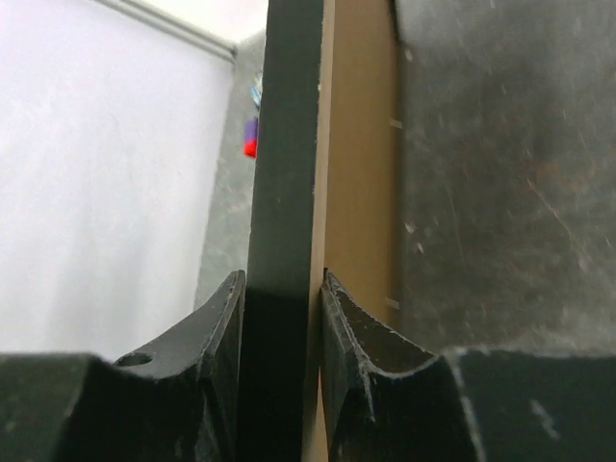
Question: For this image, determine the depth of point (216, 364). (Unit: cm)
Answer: 7.2 cm

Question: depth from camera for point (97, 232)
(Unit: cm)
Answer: 77.4 cm

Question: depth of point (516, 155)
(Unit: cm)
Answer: 36.5 cm

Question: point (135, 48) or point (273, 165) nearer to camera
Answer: point (273, 165)

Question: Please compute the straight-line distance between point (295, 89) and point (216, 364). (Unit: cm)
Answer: 8.4 cm

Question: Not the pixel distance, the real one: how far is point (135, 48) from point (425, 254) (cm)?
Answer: 70.6 cm

